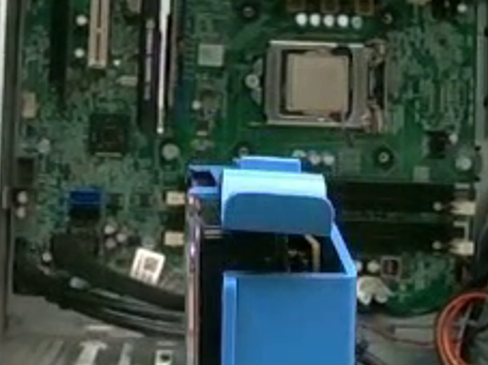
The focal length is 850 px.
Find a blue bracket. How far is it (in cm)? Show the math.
Location: (284, 320)
Edges: (223, 305), (356, 296)
Span in pixels = √((356 - 223)² + (305 - 296)²) = 133 px
True span ≈ 2.0 cm
Depth = focal length × true span / span in pixels = 850 × 2.0 / 133 = 12.8 cm
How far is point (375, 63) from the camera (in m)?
0.452
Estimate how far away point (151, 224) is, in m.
0.446
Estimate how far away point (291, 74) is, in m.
0.448
